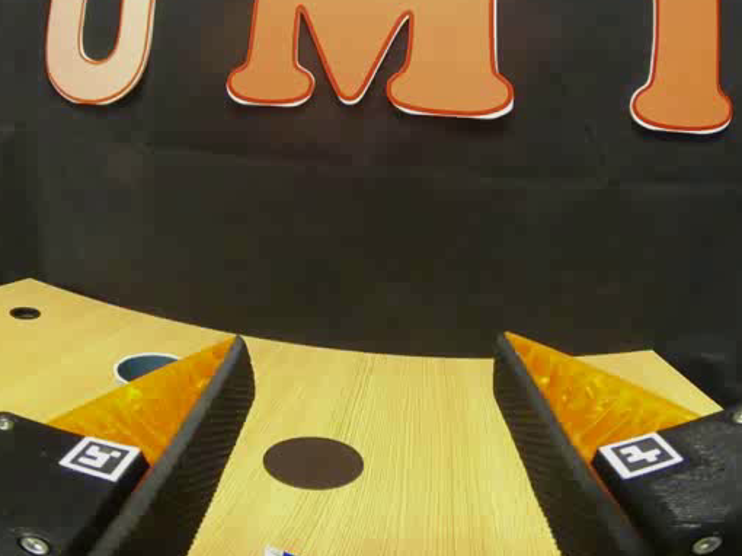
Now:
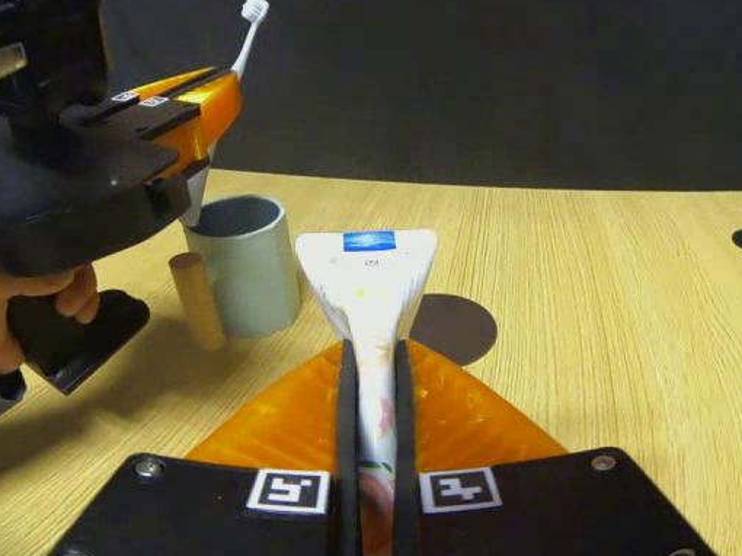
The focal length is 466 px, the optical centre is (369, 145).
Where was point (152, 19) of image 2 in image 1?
[90, 172]
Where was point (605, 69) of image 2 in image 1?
[477, 263]
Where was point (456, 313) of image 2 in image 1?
[331, 461]
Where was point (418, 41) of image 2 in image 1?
[318, 232]
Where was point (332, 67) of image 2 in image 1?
[243, 244]
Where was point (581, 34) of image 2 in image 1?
[457, 235]
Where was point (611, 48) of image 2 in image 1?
[483, 247]
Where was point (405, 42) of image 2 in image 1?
[306, 232]
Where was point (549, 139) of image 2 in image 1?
[425, 317]
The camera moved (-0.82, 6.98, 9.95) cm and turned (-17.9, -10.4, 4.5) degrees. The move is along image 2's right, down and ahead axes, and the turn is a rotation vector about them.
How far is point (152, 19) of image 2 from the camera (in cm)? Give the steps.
In image 1: (90, 172)
Lens distortion: too large to triangulate
Depth by eye ≈ 60.1 cm
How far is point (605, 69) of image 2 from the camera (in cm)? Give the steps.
In image 1: (477, 263)
Lens distortion: too large to triangulate
Depth by eye ≈ 43.8 cm
